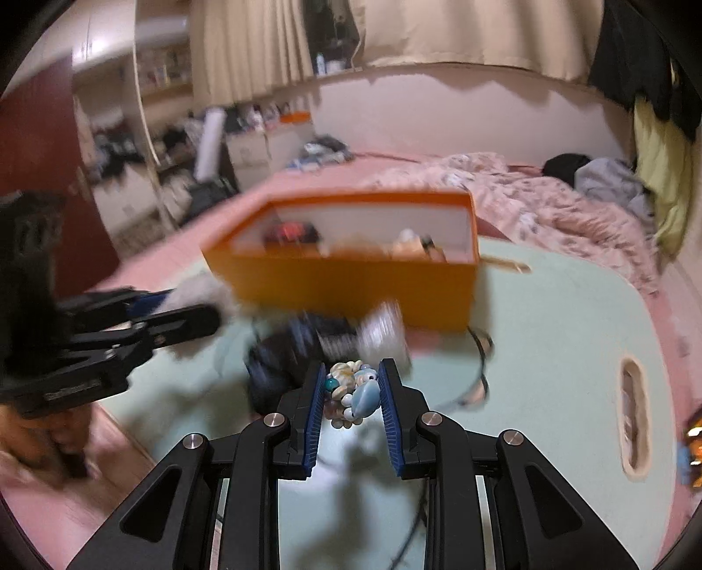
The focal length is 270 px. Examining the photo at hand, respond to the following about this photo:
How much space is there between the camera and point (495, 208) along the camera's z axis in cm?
51.6

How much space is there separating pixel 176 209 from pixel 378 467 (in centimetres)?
187.9

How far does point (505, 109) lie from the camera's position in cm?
89.6

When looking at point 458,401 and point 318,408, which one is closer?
point 318,408

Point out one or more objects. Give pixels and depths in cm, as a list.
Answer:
- pink bed (548, 206): 67.8 cm
- orange box (351, 280): 18.7 cm

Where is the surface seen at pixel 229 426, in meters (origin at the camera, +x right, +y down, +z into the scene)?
(-0.083, 0.088, 0.156)

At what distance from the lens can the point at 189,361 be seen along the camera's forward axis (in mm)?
209

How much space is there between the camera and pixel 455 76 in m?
0.913

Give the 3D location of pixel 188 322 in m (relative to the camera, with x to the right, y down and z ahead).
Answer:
(-0.085, 0.013, 0.122)

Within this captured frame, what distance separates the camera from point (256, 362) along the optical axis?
0.469 feet

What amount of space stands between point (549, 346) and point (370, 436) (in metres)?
0.147

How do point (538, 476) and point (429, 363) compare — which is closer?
point (538, 476)

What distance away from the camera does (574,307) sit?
18.3 cm

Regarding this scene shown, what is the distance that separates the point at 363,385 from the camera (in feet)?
0.345

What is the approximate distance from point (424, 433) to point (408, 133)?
1544mm

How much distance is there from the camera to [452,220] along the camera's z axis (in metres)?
0.253

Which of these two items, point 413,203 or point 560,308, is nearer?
point 560,308

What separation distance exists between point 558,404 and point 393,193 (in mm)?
239
